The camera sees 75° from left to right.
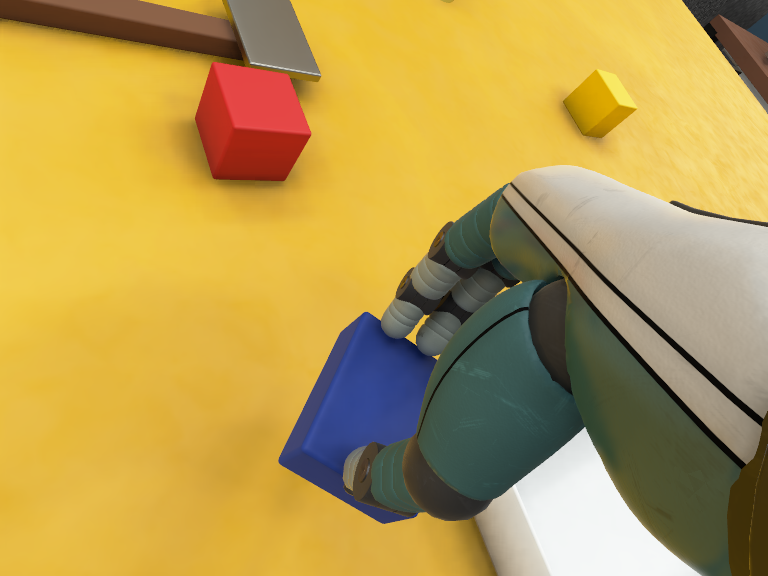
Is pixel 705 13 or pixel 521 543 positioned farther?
pixel 705 13

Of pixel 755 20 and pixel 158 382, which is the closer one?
pixel 158 382

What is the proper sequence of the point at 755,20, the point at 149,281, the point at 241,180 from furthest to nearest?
1. the point at 755,20
2. the point at 241,180
3. the point at 149,281

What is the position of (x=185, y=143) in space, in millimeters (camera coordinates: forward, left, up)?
(324, 130, 94)

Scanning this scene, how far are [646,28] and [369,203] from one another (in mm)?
1073

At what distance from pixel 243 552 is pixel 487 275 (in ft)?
0.565

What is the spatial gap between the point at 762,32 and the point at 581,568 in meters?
7.800

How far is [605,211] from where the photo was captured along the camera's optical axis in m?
0.090

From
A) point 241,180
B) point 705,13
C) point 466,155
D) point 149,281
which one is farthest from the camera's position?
point 705,13

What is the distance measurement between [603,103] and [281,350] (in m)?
0.551

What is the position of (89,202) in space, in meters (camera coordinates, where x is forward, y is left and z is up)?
(0.273, 0.162, 0.047)

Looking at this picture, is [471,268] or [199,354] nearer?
[471,268]

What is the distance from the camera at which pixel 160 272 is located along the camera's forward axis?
275 mm

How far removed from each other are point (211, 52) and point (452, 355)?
360 mm

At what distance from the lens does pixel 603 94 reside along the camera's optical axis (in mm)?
629

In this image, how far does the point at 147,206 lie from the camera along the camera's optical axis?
0.290 m

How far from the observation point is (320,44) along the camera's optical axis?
0.452 metres

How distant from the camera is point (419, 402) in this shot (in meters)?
0.199

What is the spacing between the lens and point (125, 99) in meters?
0.316

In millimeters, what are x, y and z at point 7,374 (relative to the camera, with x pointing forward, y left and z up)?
(218, 166, -38)

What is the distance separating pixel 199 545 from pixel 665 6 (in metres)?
1.646

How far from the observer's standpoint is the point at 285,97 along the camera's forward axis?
0.319 metres

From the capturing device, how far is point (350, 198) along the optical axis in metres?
0.379
